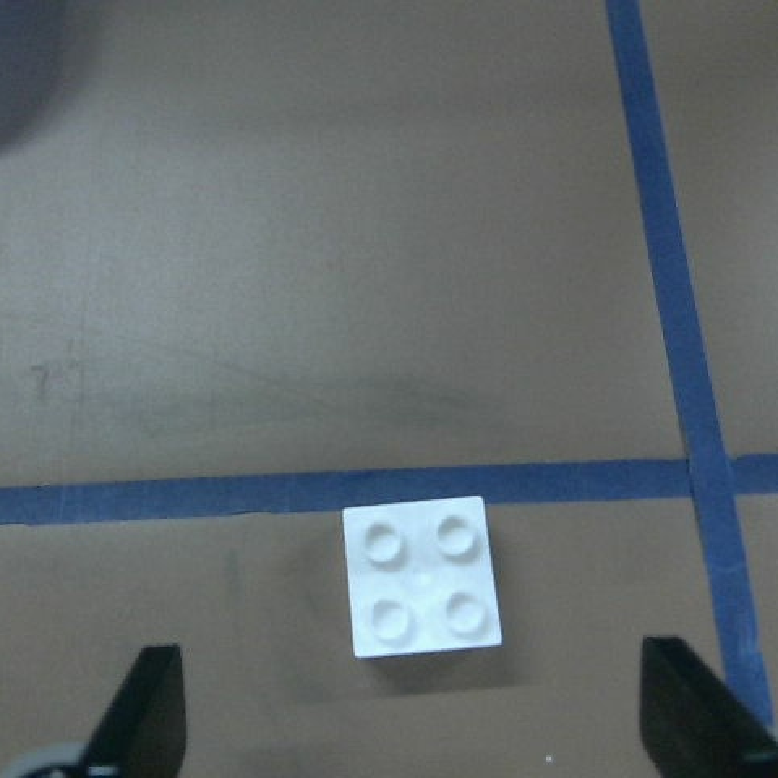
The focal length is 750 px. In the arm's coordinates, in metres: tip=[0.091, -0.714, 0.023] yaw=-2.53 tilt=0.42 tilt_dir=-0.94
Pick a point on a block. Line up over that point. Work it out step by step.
Block: pixel (422, 574)
Going straight down, the gripper lands at: (404, 663)
Gap right in the picture ≈ 0.003 m
Gap up in the picture ≈ 0.019 m
Picture right, in the arm's axes = (cos(yaw), sin(yaw)) = (cos(-2.53), sin(-2.53)) = (-0.819, -0.574)
Picture up, in the arm's axes = (-sin(yaw), cos(yaw)) = (0.574, -0.819)
Move = gap right × picture right + gap up × picture up = 0.003 × (-0.819, -0.574) + 0.019 × (0.574, -0.819) = (0.008, -0.017) m
New position = tip + move = (0.091, -0.714) + (0.008, -0.017) = (0.099, -0.731) m
Length of the move = √(0.008² + (-0.017)²) = 0.019 m
Lined up already (within 0.02 m)? 0.019 < 0.02, so yes
